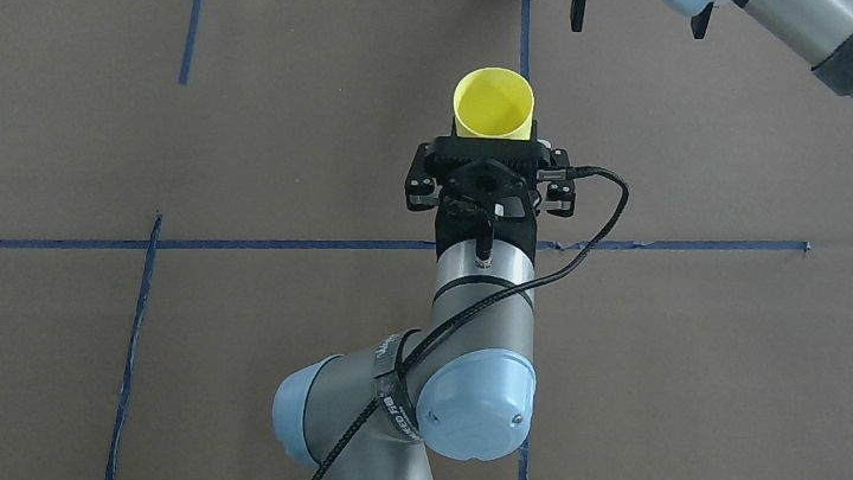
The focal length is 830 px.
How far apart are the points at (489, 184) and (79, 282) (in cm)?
54.6
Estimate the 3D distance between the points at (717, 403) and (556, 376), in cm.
16.5
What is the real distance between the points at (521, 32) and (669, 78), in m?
0.186
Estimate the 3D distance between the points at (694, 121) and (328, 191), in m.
0.424
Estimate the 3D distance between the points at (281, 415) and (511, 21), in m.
0.619
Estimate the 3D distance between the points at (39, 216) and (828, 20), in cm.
85.4
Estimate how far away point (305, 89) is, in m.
0.969
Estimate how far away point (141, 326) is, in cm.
85.8
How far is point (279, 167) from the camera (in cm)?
93.0
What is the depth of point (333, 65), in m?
0.978
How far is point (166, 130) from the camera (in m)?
0.942
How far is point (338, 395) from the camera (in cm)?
57.8
